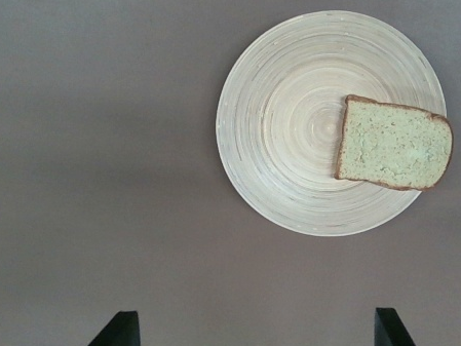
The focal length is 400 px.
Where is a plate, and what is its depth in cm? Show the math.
Position in the image: (289, 84)
Endpoints: (292, 229), (362, 14)
Apparent span = √((362 − 292)² + (229 − 14)²) = 226 px
Real span ≈ 29.8 cm
Depth = focal length × real span ÷ apparent span = 400 × 29.8 ÷ 226 = 52.7 cm
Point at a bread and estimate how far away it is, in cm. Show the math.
Position in the image: (396, 146)
Endpoints: (342, 136), (450, 155)
Apparent span = √((450 − 342)² + (155 − 136)²) = 110 px
Real span ≈ 13.9 cm
Depth = focal length × real span ÷ apparent span = 400 × 13.9 ÷ 110 = 50.5 cm
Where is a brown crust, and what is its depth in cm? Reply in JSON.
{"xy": [350, 95], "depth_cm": 52.7}
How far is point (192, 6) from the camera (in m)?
0.521
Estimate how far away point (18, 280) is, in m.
0.640
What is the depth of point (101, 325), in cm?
65.9
